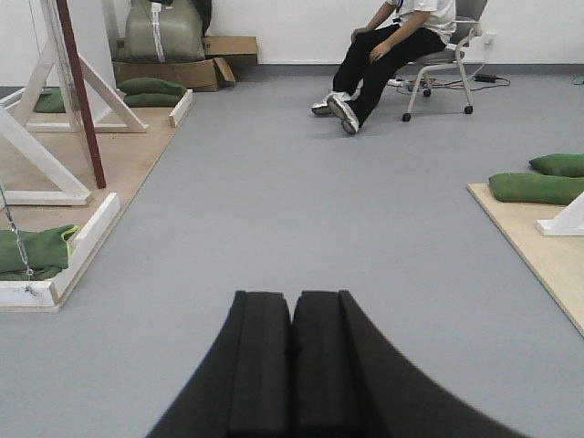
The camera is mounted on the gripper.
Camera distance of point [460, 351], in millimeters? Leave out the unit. 1284
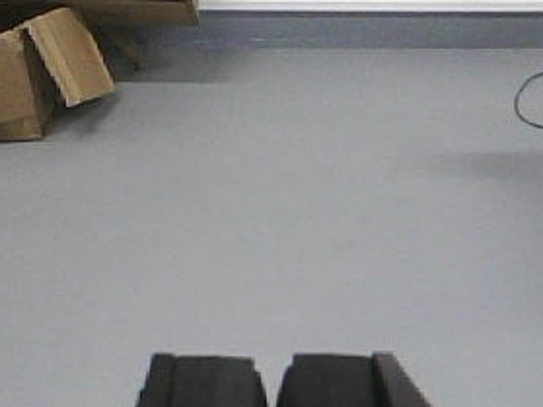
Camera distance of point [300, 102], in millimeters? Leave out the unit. 2344
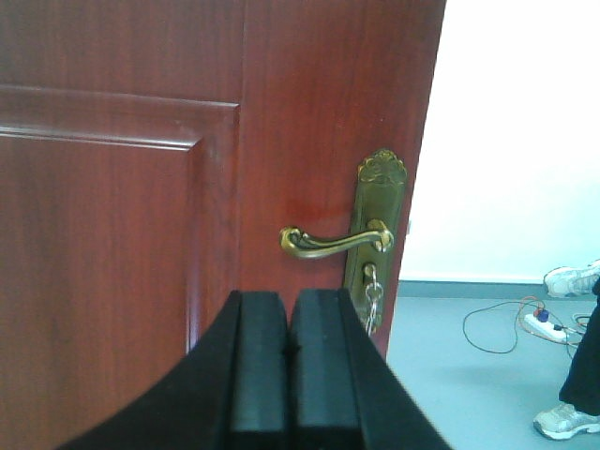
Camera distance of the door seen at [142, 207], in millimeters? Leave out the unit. 512
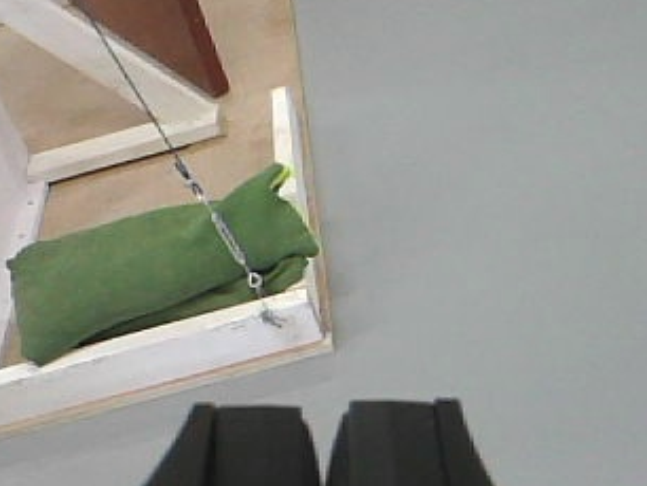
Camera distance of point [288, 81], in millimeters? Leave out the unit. 2112
